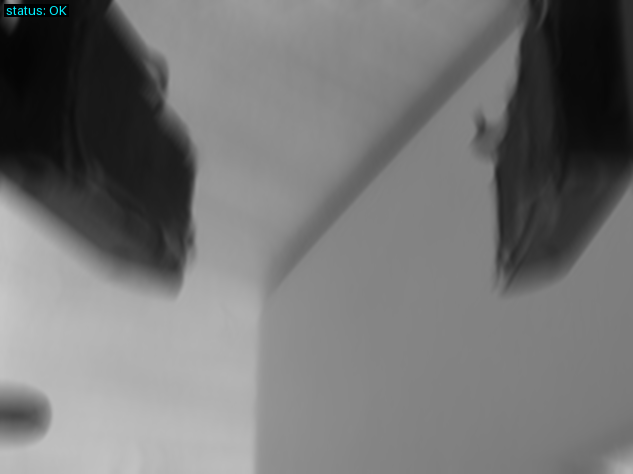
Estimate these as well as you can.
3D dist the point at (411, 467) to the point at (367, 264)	0.080 metres
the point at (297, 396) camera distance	0.247 metres
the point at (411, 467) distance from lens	0.176 metres
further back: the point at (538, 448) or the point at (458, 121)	the point at (458, 121)
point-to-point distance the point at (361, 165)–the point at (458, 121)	0.053 metres
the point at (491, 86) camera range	0.207 metres
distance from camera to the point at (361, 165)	0.258 metres
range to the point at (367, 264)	0.234 metres
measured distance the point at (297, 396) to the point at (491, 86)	0.135 metres
